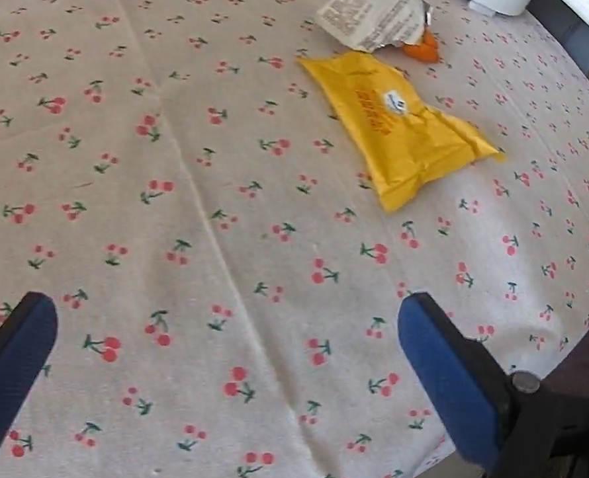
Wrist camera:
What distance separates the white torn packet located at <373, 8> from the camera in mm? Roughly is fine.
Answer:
271
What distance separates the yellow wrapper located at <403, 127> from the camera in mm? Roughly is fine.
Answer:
254
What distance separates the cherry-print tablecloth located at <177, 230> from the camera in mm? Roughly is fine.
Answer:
204
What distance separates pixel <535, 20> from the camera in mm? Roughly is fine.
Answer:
459
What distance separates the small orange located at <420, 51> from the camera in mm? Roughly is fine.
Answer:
294
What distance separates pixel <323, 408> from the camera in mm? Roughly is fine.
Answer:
191
